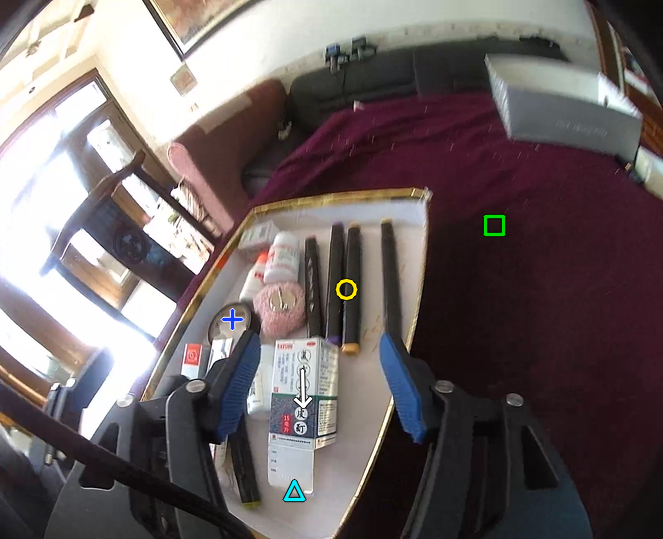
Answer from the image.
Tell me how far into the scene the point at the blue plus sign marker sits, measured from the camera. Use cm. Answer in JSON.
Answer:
{"answer_cm": 25.1}
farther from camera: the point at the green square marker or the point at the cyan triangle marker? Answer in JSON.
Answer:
{"answer": "point at the green square marker"}
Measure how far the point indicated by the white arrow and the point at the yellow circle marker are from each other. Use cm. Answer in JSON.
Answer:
{"answer_cm": 10.7}
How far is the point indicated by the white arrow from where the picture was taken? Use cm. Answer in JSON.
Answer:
{"answer_cm": 14.4}
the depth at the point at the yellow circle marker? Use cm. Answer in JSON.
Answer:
{"answer_cm": 21.8}
